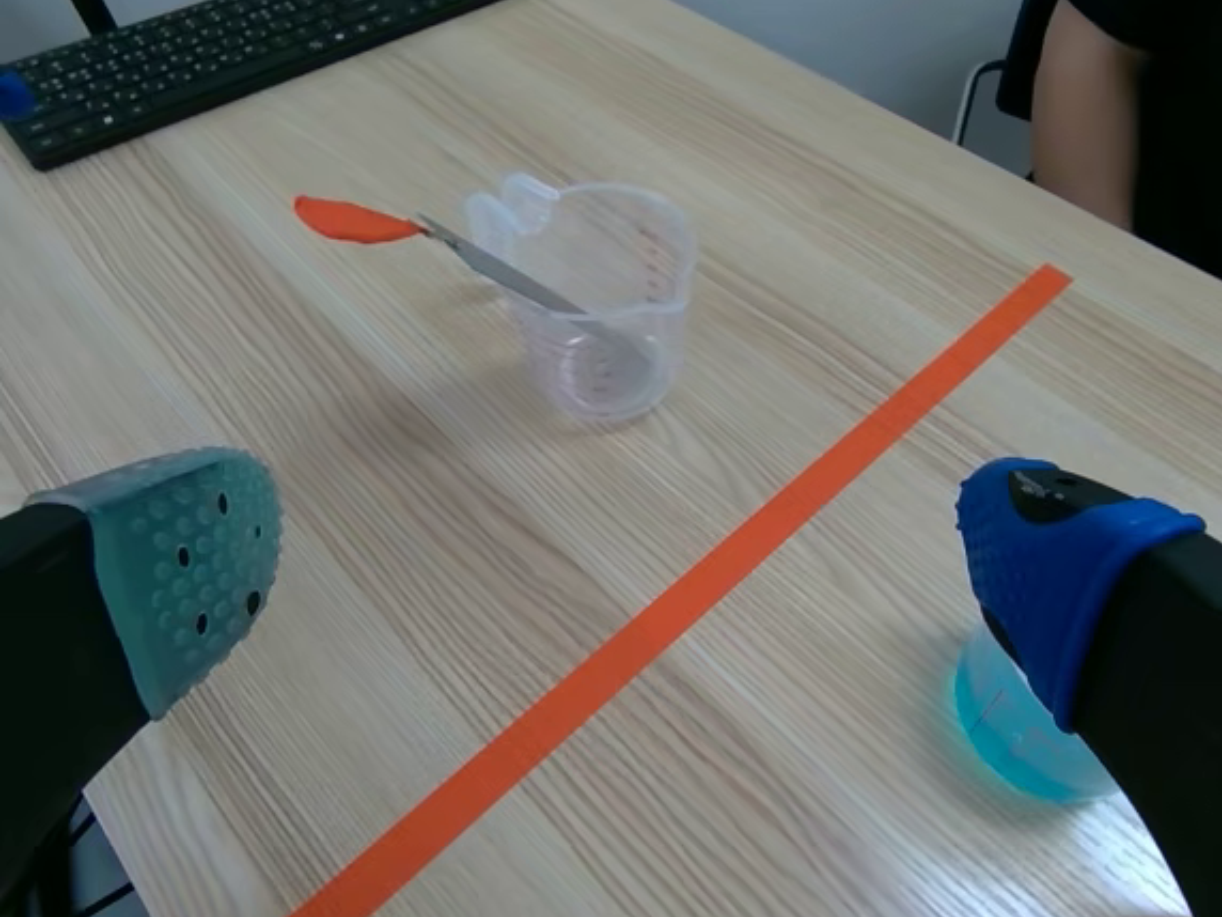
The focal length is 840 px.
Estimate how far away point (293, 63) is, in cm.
60.5
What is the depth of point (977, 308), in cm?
48.0
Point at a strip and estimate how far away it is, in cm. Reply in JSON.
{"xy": [353, 896], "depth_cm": 29.9}
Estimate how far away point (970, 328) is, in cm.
47.1
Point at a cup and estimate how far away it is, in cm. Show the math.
Pixel: (614, 246)
Edge pixels: (562, 409), (586, 184)
Apparent size = sqrt((586 - 562)^2 + (409 - 184)^2) = 226 px
Real size: about 10.9 cm
Distance from the camera = focal length * real size / apparent size = 840 * 10.9 / 226 = 40.5 cm
